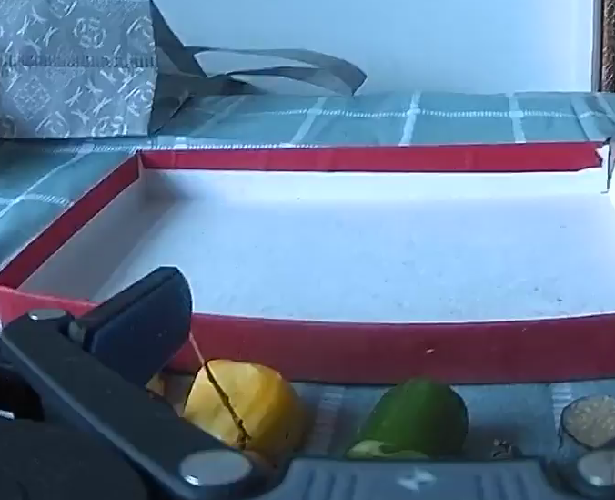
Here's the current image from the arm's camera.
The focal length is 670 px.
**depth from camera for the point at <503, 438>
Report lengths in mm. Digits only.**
238

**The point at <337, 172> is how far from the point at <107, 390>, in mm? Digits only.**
360

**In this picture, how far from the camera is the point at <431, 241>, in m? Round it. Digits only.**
0.37

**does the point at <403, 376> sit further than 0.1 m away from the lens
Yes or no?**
Yes

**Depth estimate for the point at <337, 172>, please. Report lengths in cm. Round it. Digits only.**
43

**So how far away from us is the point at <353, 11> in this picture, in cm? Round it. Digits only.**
77

